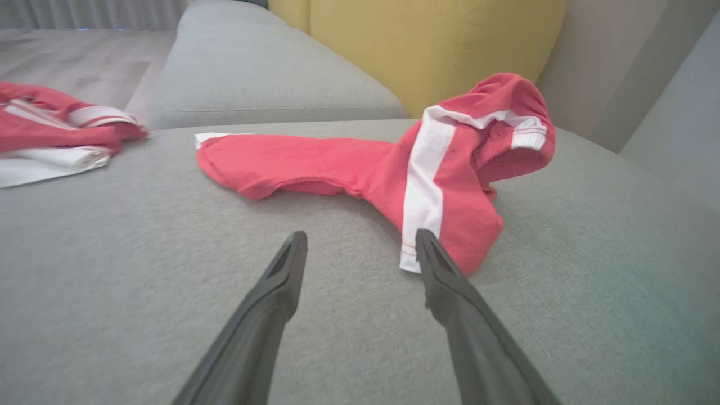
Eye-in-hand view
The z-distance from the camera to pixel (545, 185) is 33.1 cm.
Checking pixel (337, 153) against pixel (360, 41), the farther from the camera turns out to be pixel (360, 41).
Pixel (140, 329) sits 14.8 cm from the camera.
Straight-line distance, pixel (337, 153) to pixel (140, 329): 19.0 cm.
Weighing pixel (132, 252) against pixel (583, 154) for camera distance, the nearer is pixel (132, 252).
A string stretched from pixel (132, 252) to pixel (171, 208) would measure 4.7 cm.
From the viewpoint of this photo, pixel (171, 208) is 21.8 cm away.
